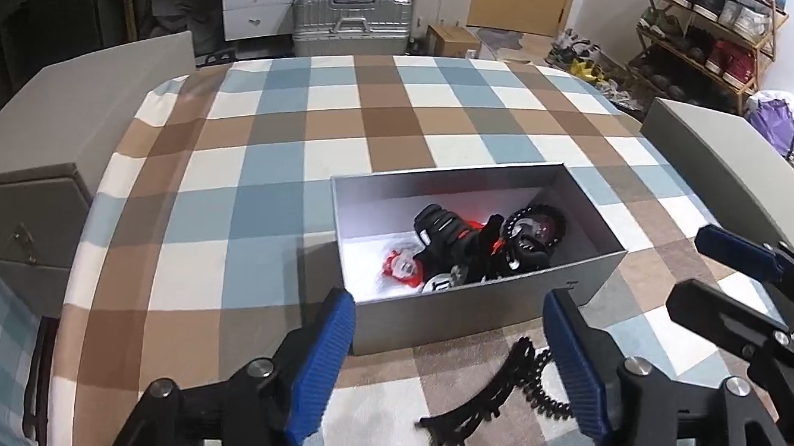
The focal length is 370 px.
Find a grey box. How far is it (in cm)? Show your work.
Pixel: (374, 208)
Opposite edges: (341, 267), (608, 227)
Apparent size = √((608 - 341)² + (267 - 227)²) = 270 px
Actual size ≈ 19.3 cm
Distance = focal length · actual size / apparent size = 370 · 19.3 / 270 = 26.4 cm
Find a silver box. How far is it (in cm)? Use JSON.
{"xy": [330, 20], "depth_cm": 122.8}
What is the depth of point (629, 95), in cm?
152.5
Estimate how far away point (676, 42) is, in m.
1.258
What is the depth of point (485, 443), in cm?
17.9
